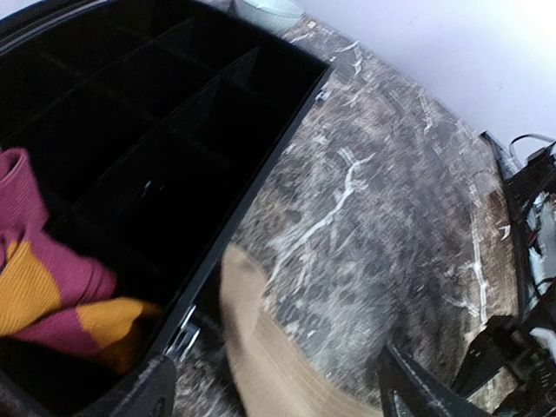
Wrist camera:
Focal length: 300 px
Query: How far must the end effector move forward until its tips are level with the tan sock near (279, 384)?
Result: 4.6cm
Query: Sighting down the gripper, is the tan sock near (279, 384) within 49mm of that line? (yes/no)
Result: no
